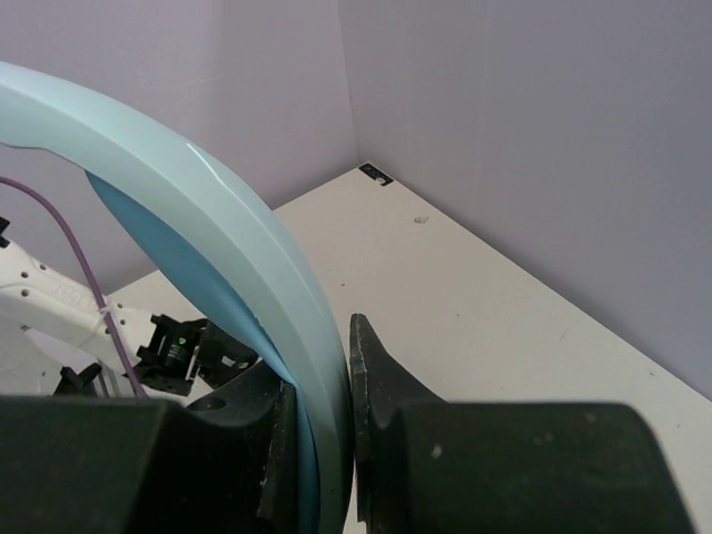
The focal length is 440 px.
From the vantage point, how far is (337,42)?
0.939m

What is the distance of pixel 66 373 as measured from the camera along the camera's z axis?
2.057 ft

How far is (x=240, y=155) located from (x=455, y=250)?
1.671 feet

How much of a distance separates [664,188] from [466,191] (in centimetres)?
38.1

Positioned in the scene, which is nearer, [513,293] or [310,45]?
[513,293]

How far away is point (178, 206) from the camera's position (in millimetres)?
79

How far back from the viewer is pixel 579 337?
2.358ft

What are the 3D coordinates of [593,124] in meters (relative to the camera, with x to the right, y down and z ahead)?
(0.319, -0.201, 0.579)

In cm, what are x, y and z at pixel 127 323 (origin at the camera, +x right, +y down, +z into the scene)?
(-26.0, 5.6, 49.2)

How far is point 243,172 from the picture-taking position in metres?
0.986

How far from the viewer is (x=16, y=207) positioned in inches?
30.01

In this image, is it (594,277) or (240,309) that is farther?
(594,277)

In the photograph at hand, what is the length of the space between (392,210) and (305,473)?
0.925 m

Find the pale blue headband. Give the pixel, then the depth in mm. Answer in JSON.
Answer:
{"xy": [224, 223], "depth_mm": 82}

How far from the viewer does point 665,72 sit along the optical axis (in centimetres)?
47.9

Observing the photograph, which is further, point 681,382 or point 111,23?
point 111,23

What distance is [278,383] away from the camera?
0.087 m

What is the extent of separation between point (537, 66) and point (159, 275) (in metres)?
0.820
